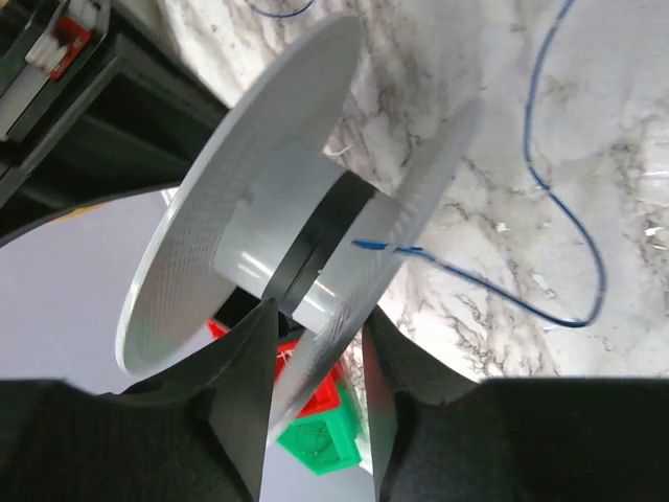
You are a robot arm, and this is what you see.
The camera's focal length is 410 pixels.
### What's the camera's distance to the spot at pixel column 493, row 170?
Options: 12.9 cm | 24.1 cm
24.1 cm

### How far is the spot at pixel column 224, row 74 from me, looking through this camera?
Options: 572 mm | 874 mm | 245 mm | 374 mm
374 mm

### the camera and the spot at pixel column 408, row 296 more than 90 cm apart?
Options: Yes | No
No

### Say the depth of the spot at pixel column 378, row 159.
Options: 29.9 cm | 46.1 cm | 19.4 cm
29.9 cm

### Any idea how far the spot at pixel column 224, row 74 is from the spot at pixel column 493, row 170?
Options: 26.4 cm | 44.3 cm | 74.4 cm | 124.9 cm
26.4 cm

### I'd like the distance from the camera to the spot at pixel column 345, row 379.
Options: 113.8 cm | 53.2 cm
53.2 cm

